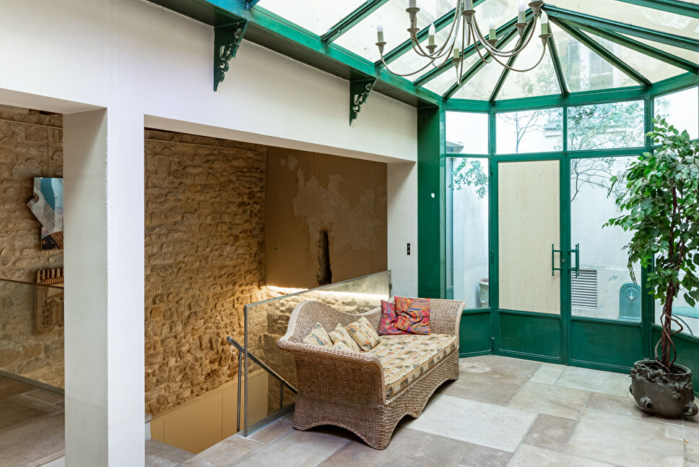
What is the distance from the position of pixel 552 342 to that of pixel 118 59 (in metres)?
4.85

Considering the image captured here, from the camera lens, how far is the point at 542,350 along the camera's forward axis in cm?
574

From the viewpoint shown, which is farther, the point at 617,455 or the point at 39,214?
the point at 39,214

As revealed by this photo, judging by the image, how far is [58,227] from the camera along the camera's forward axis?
527 cm

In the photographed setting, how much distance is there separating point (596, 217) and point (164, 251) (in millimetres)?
4513

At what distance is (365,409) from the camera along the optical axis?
3751mm

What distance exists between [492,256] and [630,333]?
142cm

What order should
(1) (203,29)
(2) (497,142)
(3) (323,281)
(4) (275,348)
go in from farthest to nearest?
(3) (323,281) > (2) (497,142) > (4) (275,348) > (1) (203,29)

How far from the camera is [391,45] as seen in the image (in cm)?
421

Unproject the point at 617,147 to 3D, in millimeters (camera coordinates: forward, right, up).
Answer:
(5304, 2509, 815)

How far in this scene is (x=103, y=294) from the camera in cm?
247

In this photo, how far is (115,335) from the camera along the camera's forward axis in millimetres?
2511

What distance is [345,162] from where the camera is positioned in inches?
272

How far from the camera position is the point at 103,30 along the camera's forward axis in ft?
7.90

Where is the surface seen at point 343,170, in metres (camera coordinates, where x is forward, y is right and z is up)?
(6.93, -0.09, 0.80)

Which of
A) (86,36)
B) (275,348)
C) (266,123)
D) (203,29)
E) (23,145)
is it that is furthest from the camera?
(23,145)

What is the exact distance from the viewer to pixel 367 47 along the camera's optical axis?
410 cm

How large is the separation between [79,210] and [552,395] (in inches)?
156

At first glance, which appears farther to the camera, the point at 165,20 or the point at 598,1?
the point at 598,1

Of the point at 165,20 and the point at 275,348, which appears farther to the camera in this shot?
the point at 275,348

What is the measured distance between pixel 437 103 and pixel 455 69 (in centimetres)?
45

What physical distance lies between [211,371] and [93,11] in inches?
201

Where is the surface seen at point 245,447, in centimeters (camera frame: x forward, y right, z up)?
(367, -69, -141)
